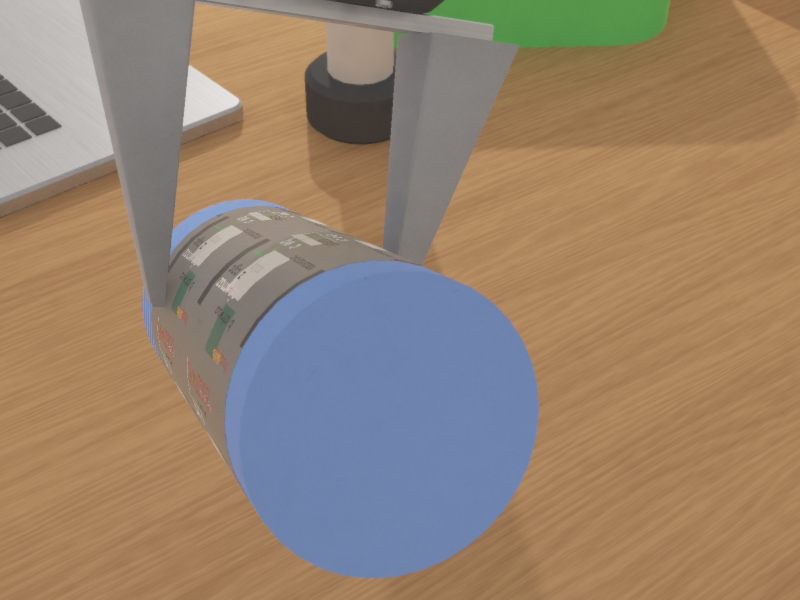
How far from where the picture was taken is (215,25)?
2.571 ft

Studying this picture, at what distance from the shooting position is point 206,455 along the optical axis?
0.475 metres

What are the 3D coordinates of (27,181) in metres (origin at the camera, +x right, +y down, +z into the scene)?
(-0.206, -0.066, 0.611)

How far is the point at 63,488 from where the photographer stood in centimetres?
46.0

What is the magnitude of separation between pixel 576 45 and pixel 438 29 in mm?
452

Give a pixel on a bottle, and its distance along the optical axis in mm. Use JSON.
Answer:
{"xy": [345, 387], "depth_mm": 235}

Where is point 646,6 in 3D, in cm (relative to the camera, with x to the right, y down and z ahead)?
(16.9, -20.1, 75.5)

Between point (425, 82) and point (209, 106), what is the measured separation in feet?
1.218

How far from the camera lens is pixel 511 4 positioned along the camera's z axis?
742 mm

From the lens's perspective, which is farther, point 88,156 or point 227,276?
point 88,156

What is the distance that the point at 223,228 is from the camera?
32.7 cm

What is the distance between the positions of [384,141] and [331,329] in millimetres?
449

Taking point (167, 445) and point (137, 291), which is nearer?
point (167, 445)

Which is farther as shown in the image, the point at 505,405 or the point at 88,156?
the point at 88,156

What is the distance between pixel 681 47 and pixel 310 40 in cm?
25.8

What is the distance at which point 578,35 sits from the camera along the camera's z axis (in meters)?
0.760

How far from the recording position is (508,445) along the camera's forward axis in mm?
252

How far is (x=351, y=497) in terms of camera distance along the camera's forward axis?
9.45 inches
